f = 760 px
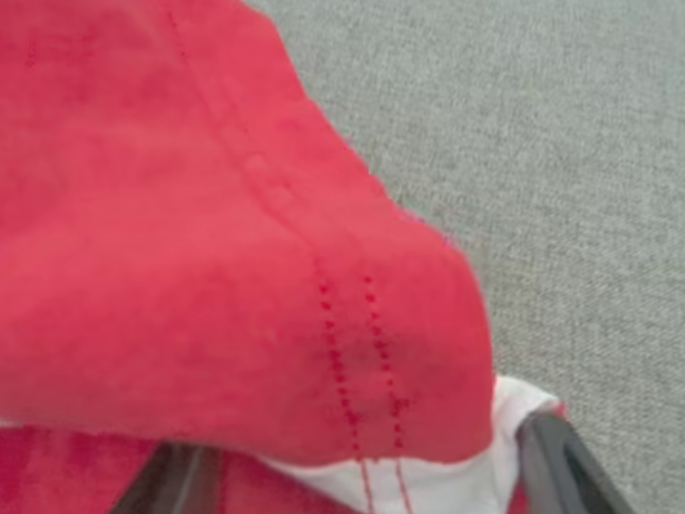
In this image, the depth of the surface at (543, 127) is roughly 7 inches.
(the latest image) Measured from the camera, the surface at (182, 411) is 4 inches away.
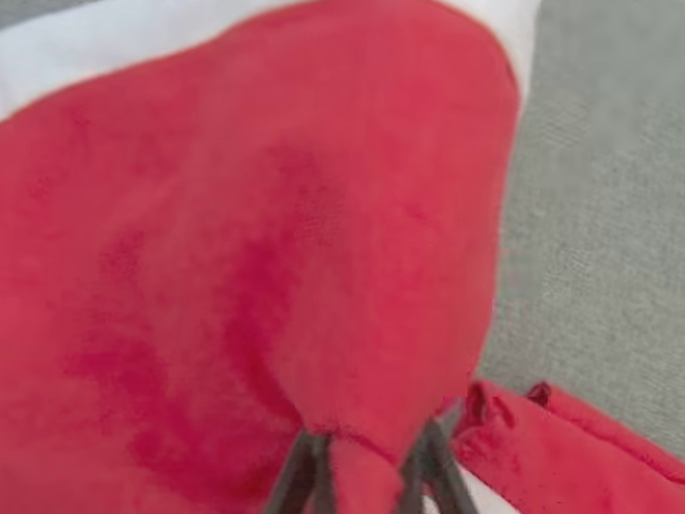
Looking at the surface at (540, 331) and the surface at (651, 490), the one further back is the surface at (540, 331).
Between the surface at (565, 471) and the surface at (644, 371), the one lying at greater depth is the surface at (644, 371).
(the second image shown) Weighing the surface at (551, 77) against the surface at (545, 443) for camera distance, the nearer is the surface at (545, 443).
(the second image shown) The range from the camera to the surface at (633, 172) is 12 inches.
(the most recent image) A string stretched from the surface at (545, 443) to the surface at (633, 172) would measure 5 inches.
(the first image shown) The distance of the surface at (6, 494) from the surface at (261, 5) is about 6 inches.
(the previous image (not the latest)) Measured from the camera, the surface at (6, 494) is 4 inches away.
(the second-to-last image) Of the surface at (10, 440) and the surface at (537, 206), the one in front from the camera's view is the surface at (10, 440).
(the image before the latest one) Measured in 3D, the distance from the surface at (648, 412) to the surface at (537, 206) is 2 inches.
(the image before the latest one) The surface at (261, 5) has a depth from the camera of 8 inches.
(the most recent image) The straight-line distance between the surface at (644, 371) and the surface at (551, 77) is 5 inches.
